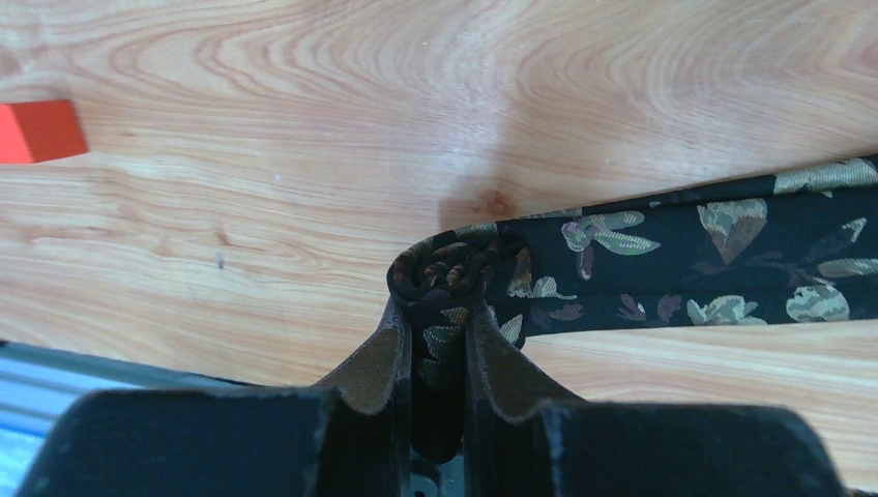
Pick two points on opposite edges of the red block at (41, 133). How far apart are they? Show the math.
Physical size ≈ 2.5 cm
Endpoints: (39, 102), (44, 160)
Size in the image = sqrt((44 - 39)^2 + (160 - 102)^2) = 58 px
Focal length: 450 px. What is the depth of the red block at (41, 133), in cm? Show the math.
Depth = focal length * physical size / size in the image = 450 * 2.5 / 58 = 19.4 cm
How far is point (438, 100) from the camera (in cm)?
16.6
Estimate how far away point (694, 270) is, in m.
0.163
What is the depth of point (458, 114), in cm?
16.7
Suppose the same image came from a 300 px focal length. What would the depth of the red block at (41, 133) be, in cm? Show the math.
Depth = focal length * physical size / size in the image = 300 * 2.5 / 58 = 12.9 cm
